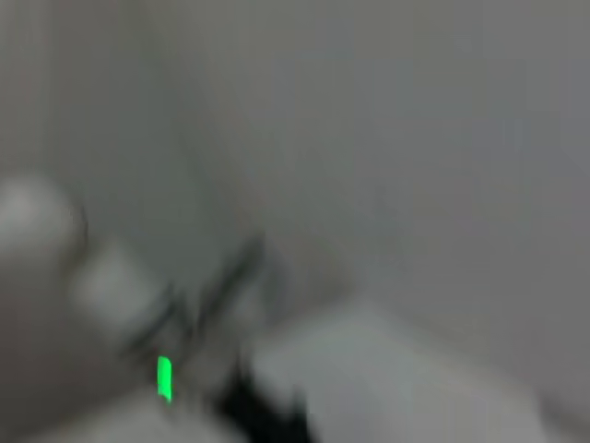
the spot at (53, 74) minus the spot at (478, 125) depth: 44.2 centimeters.
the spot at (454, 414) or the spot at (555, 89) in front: The spot at (555, 89).
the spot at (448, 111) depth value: 59.2 centimeters.
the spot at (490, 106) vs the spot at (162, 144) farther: The spot at (162, 144).
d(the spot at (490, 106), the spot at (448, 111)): 4.7 centimeters.
